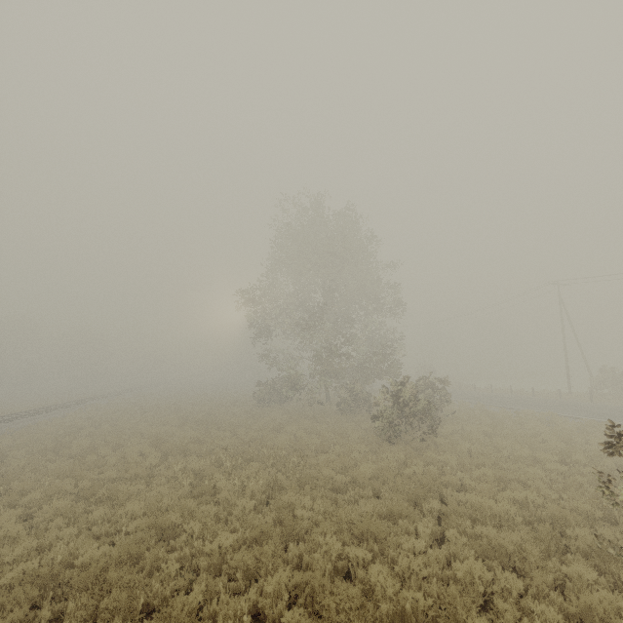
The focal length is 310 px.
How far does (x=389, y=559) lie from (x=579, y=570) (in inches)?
132

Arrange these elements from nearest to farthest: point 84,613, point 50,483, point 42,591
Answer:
point 84,613 → point 42,591 → point 50,483

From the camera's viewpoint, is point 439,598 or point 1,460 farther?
point 1,460

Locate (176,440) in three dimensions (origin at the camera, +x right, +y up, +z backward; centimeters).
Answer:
(-745, -716, -1723)

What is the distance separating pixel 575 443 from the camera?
1436 centimetres

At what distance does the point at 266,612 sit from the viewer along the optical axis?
5.00 meters

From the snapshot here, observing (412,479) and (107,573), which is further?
(412,479)

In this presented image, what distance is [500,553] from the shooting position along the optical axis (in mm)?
6521

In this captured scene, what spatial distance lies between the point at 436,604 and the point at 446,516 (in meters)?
3.64

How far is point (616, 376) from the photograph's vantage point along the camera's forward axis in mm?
29597

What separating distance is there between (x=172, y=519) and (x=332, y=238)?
21922 mm

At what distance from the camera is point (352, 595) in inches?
197

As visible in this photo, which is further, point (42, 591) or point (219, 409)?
point (219, 409)

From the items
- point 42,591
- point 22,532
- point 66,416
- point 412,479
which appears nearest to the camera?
point 42,591

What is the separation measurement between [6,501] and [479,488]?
1407 centimetres

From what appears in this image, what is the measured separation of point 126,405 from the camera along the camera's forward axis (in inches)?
1298

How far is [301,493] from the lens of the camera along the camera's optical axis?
9184 millimetres

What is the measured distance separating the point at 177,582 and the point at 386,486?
5.99 metres

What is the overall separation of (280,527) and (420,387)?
1594 centimetres
